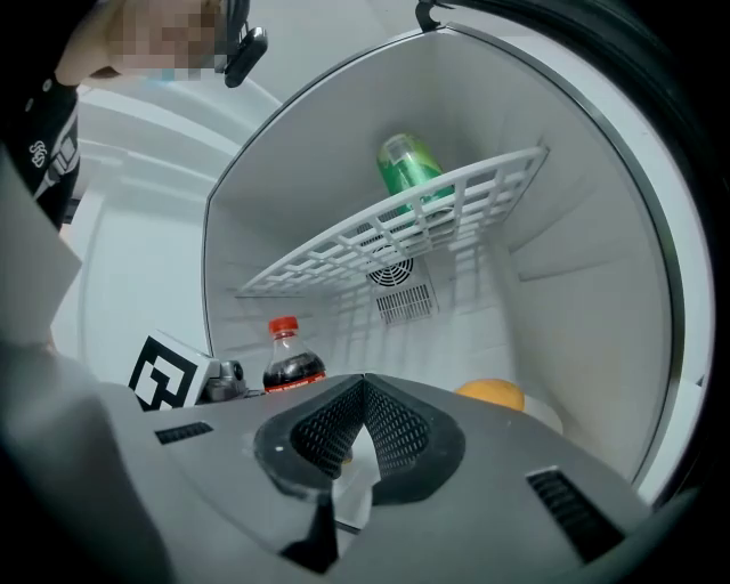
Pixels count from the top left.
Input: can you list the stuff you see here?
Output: a gripper, a can, a bottle of dark soda, a round orange item, a wire shelf, a vent and a black-and-white marker.
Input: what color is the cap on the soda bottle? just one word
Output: red
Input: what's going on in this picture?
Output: a gripper is reaching into a small open fridge that has a few drinks and a round orange item inside.
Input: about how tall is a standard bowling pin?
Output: a standard bowling pin is about 15 inches (38 cm) tall.
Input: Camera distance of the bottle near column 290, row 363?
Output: Around 13.6 centimeters
